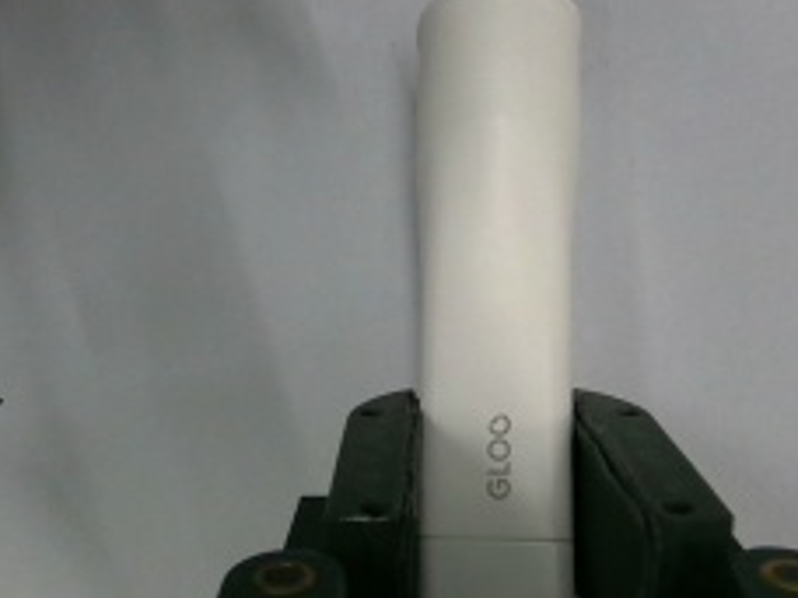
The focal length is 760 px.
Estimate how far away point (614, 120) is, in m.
0.127
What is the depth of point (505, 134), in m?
0.088
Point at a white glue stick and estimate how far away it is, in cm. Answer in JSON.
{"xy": [498, 29], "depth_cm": 8.9}
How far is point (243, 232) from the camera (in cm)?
12.8
